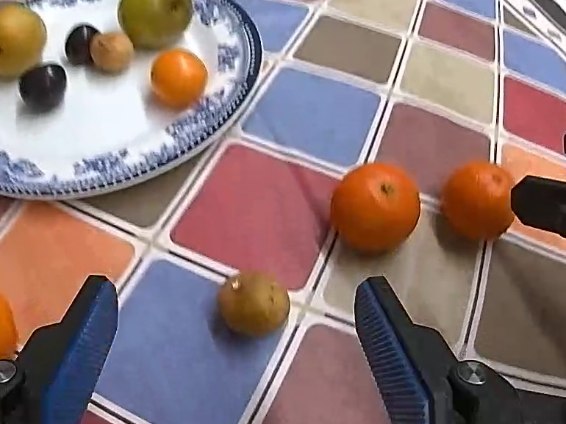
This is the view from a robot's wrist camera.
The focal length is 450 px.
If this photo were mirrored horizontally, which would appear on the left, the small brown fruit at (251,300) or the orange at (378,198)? The orange
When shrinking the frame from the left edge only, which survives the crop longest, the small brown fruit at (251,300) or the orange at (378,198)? The orange
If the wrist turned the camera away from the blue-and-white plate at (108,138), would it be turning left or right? Right
